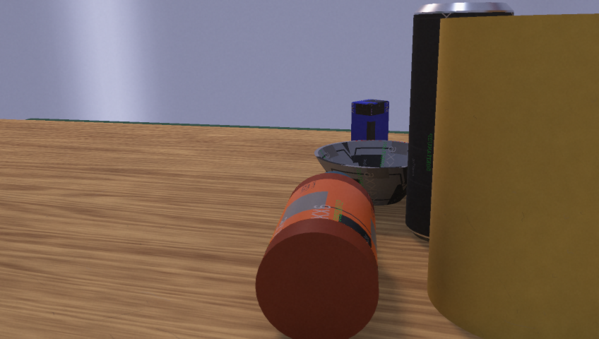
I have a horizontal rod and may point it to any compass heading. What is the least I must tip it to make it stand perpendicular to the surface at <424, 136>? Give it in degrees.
approx. 0 deg
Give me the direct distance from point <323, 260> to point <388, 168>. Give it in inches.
approx. 6.0 in
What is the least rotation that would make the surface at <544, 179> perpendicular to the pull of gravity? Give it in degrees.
approx. 90 deg
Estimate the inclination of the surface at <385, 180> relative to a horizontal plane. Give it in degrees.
approx. 55 deg
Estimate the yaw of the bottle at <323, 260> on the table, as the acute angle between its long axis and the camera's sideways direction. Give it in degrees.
approx. 83 deg
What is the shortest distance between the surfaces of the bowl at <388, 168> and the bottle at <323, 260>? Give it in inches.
approx. 1.1 in
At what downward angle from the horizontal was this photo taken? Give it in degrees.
approx. 15 deg
